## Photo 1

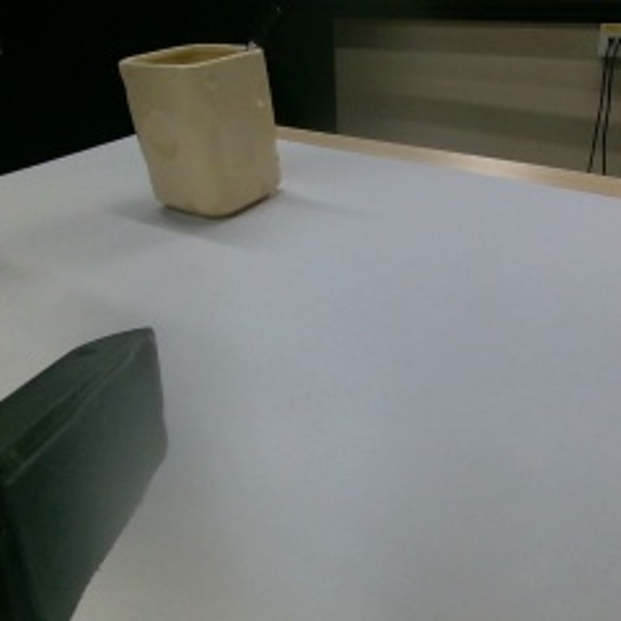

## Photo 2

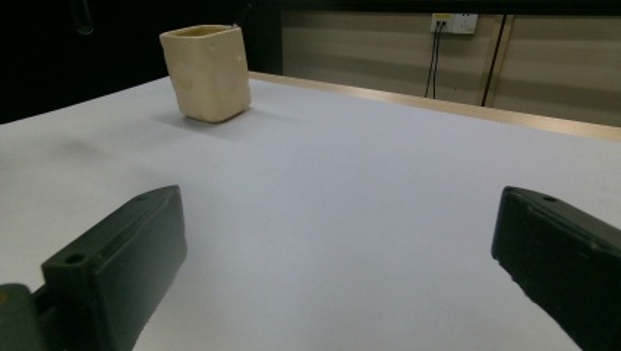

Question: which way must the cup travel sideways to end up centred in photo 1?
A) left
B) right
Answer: B

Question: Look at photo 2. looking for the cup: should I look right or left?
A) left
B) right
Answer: A

